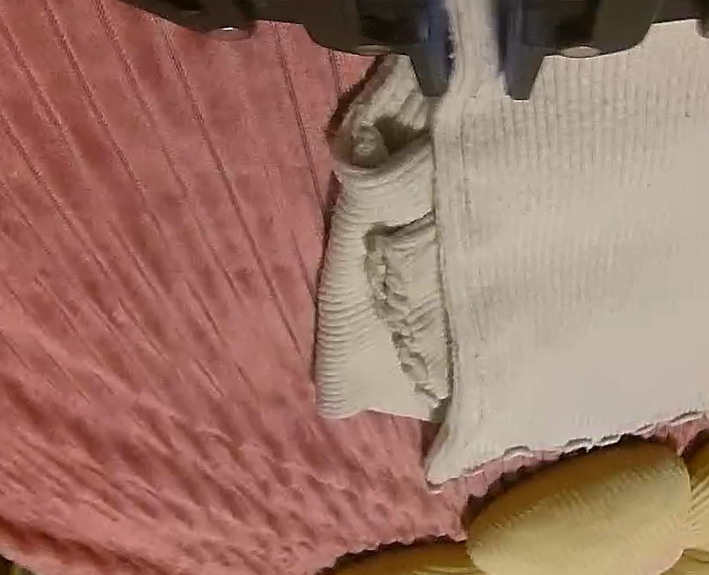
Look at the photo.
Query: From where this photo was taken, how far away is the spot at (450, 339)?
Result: 22.2 cm
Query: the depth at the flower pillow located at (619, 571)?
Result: 40.9 cm
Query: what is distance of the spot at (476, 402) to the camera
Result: 25.4 cm
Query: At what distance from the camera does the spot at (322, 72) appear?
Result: 16.0 cm
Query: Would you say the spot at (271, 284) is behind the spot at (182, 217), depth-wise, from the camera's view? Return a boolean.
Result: true
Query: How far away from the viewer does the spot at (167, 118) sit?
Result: 16.1 cm
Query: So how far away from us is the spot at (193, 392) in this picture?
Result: 26.0 cm
